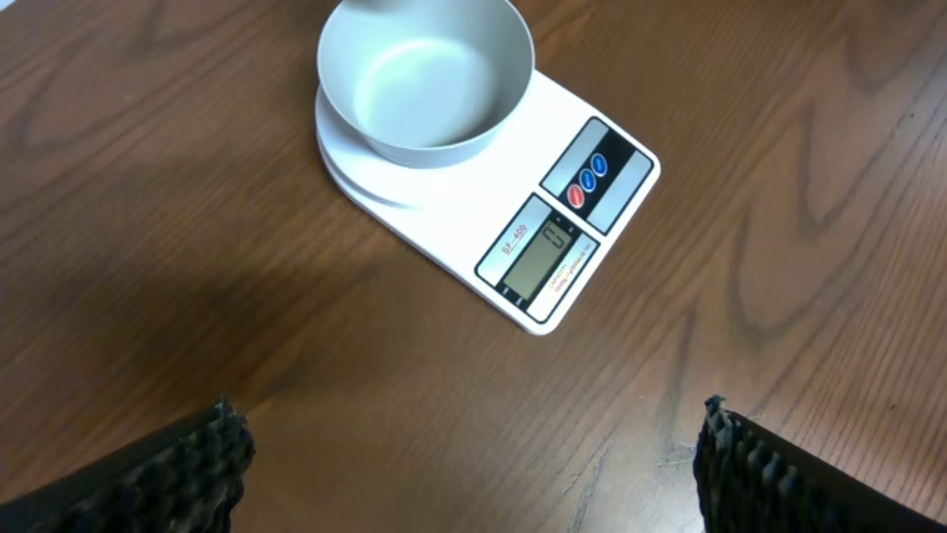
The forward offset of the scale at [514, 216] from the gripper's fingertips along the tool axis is 22.0 centimeters.
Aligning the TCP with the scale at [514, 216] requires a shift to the right.
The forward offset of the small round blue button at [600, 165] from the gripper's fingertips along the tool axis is 25.1 centimeters.
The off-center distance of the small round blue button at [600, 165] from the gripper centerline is 8.3 centimeters to the right.
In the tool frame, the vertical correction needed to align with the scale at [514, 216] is 3.5 centimeters down.
